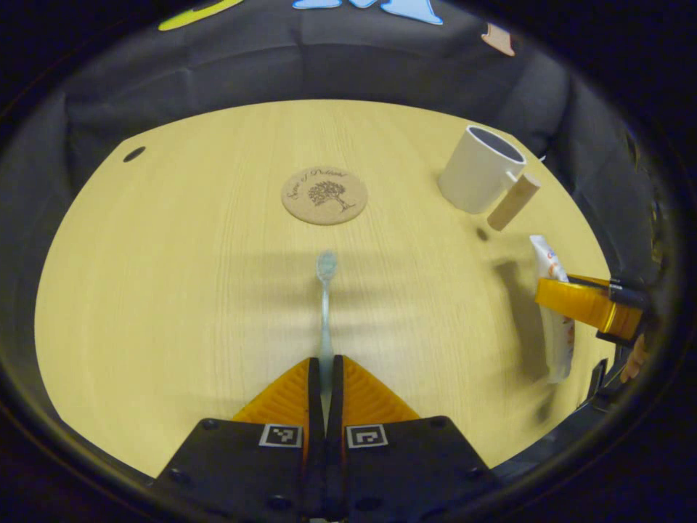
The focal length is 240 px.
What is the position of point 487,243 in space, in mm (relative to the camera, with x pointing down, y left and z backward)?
(-26, -176, -255)

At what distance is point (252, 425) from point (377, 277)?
6.80 inches

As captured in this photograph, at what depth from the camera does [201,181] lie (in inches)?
10.07

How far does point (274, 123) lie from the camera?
0.363 metres

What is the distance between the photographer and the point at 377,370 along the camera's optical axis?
0.170 metres

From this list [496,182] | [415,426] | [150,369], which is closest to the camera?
[415,426]

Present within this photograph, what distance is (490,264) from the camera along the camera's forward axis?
0.240 m

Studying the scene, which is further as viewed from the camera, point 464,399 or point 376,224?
point 376,224

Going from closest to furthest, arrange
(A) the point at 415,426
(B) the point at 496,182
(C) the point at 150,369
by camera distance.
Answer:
(A) the point at 415,426, (C) the point at 150,369, (B) the point at 496,182

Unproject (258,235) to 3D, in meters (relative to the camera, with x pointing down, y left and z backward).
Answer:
(-0.030, 0.090, -0.221)

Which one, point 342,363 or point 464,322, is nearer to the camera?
point 342,363

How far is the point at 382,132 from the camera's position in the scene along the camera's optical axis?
0.370 metres

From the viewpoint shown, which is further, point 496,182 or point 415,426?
point 496,182

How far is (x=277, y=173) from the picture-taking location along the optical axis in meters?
0.273

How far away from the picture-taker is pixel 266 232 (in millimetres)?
224

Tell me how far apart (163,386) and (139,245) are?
0.190 meters

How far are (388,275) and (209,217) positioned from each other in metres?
0.208

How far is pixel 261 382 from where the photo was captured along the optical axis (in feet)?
0.502

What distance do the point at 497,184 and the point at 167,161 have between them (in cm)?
51.1

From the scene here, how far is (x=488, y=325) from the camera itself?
0.201 m

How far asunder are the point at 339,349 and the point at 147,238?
0.864 feet

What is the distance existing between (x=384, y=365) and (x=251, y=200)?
24.0cm

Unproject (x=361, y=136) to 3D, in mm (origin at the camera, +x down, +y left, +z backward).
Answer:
(-248, -27, -351)
